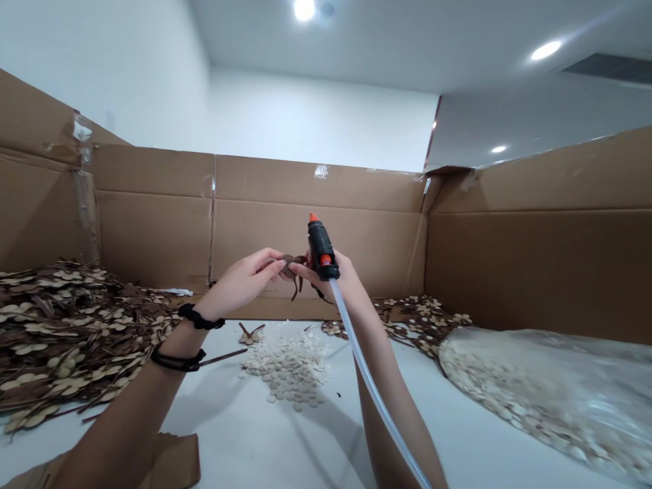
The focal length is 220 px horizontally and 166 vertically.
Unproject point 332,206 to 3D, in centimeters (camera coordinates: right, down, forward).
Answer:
(1.7, -17.2, 75.6)

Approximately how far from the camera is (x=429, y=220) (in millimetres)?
858

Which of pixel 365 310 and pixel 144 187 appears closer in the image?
pixel 365 310

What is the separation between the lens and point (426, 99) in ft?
6.50

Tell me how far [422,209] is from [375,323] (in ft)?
2.33

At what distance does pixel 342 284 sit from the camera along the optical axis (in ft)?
0.85

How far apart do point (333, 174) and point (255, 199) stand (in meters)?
0.28

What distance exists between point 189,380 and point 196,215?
55.9 cm

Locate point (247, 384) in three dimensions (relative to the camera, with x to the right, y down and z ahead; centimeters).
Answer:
(-13.3, 31.7, 34.9)

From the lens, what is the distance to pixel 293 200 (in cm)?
71.1

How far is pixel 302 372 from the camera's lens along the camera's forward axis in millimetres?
403

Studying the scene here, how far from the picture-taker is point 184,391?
1.021ft

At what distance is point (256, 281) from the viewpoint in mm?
239

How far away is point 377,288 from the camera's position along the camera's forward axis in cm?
88.5

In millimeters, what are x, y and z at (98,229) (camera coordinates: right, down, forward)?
(-697, -63, 545)

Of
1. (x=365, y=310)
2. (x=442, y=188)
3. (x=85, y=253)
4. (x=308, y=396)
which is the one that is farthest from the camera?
(x=442, y=188)

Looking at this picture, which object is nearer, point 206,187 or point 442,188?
point 206,187

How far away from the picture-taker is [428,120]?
209.5cm

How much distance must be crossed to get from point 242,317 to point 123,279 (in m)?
0.45

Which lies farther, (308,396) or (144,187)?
(144,187)

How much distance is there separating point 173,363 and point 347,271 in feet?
0.74

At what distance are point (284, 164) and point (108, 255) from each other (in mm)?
682

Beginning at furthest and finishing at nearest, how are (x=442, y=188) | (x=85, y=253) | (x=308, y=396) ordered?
1. (x=442, y=188)
2. (x=85, y=253)
3. (x=308, y=396)
